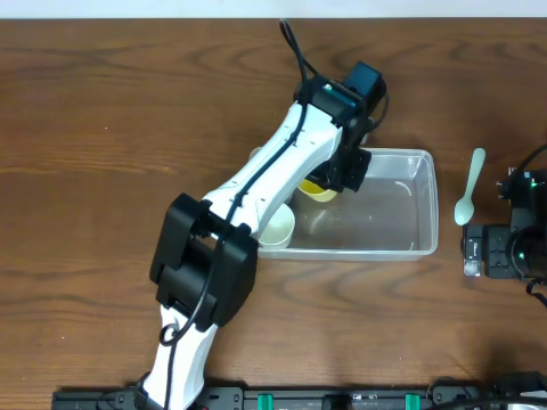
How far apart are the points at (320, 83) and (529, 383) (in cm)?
48.2
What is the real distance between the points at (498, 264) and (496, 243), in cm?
2.7
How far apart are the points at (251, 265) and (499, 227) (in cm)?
32.2
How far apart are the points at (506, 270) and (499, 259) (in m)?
0.02
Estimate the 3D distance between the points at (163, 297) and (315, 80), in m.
0.30
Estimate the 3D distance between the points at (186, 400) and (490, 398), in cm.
40.3
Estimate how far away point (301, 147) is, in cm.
55.2
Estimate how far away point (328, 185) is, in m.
0.78
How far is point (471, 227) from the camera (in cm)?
65.2
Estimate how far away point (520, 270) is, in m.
0.61
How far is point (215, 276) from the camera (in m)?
0.49
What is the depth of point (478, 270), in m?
0.66
